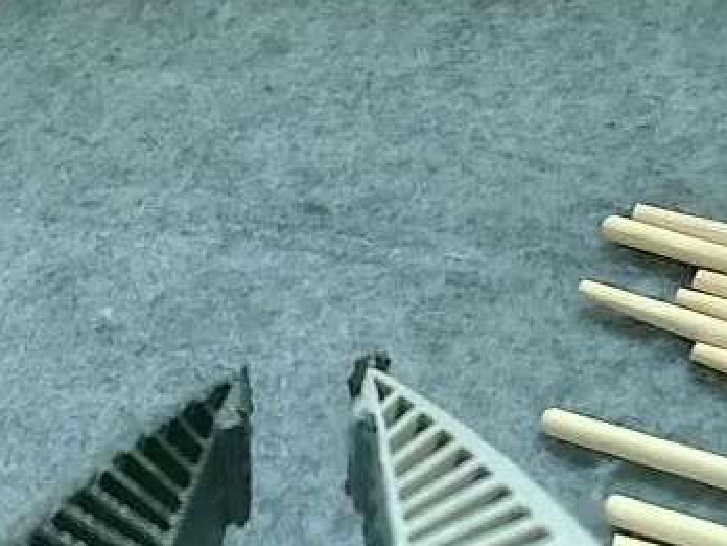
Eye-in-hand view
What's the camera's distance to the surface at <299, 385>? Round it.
About 21 centimetres.
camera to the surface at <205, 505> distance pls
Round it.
About 11 centimetres.
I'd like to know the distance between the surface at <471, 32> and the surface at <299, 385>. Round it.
About 11 centimetres.
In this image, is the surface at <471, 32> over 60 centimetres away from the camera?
Nope.
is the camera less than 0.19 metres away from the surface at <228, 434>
Yep.
